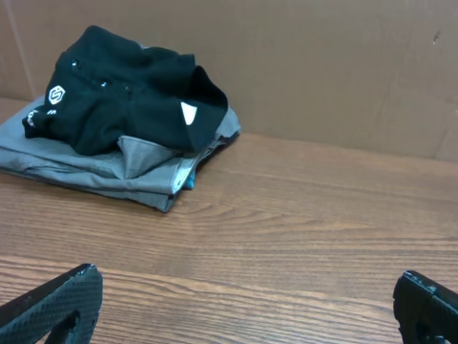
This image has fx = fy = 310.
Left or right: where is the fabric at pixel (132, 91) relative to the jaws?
left
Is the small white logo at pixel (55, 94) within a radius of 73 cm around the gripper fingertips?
Yes.
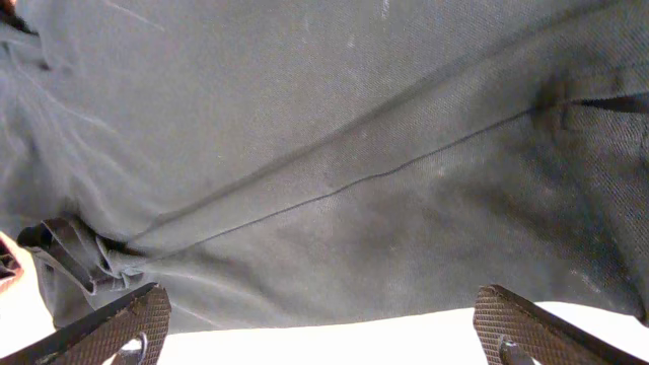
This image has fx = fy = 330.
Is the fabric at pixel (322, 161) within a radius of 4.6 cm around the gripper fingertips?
No.
